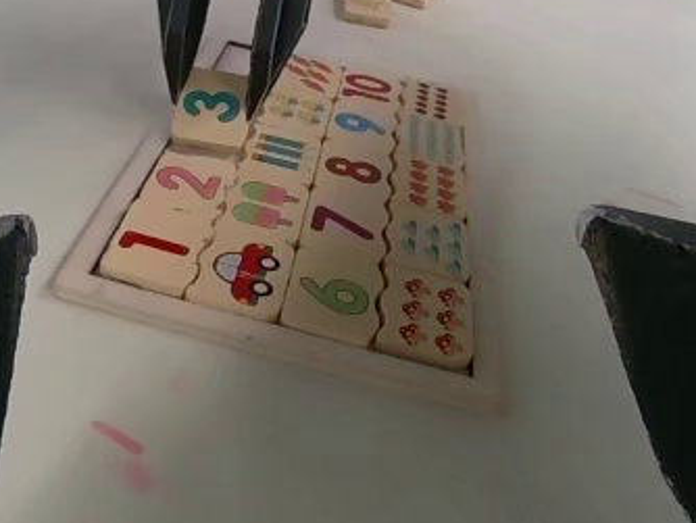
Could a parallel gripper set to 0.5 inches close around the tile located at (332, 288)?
No.
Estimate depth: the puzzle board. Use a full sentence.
The camera sees the puzzle board at a depth of 11.2 inches.
